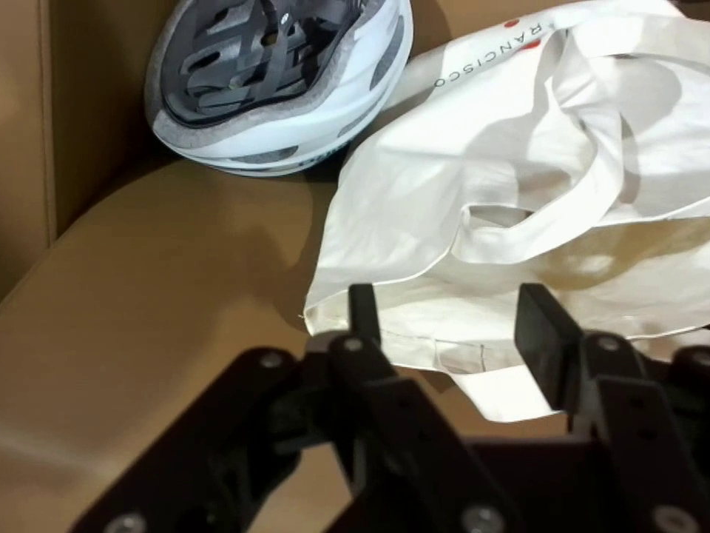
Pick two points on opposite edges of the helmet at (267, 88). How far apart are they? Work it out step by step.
True size ≈ 23.3 cm
Edges: (146, 88), (393, 88)
Size in the image = 393 − 146 = 247 px
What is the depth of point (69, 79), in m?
0.421
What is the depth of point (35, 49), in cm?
39.0
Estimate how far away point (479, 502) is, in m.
0.072
